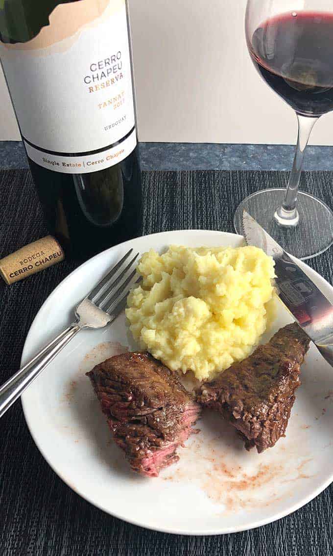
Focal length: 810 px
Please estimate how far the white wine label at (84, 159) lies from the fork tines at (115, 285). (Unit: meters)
0.088 meters.
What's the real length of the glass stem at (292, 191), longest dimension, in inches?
3.4 inches.
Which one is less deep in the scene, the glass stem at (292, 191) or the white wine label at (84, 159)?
The white wine label.
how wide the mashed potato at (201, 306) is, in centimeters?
9.6 centimeters.
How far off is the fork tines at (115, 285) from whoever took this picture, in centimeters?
55.3 centimeters.
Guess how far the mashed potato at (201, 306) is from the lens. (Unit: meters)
0.501 meters.
